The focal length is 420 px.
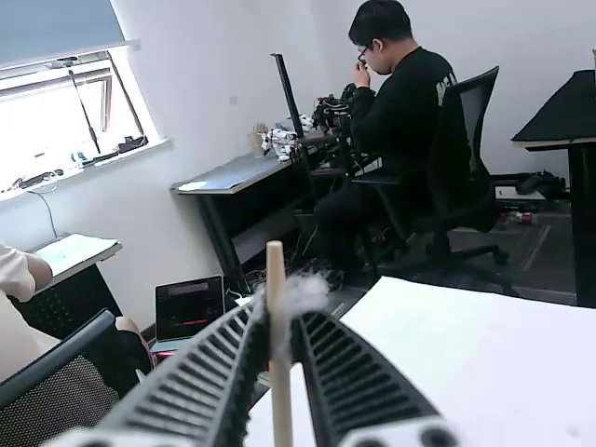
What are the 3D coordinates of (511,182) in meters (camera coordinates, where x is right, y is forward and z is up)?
(1.179, 2.259, 0.194)

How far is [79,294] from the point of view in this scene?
66.01 inches

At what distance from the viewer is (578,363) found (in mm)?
512

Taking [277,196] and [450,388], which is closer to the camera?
[450,388]

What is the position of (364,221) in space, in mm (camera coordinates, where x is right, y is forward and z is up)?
(336, 1909, -8)

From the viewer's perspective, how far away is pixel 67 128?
1.949m

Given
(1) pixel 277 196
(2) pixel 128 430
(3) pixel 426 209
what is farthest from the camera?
(1) pixel 277 196

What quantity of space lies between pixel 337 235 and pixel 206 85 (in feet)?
3.610

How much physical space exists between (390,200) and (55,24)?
1.599m

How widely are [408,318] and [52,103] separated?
1881 mm

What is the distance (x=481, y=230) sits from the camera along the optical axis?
167.8 centimetres

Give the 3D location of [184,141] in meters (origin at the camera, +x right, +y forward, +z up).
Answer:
(-0.561, 2.243, 0.416)

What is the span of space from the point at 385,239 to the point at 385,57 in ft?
2.893

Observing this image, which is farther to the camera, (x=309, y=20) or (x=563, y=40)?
(x=309, y=20)

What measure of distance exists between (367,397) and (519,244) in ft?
6.889

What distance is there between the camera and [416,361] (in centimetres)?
57.5

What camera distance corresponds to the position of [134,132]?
2.135 m

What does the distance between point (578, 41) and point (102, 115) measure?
7.214 feet

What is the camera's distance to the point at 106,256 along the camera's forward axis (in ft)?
4.952

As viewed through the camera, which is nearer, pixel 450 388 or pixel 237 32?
pixel 450 388

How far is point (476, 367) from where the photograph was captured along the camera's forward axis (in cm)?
54.5

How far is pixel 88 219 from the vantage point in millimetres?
1942

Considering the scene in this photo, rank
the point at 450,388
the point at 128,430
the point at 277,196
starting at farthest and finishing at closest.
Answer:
the point at 277,196 → the point at 450,388 → the point at 128,430
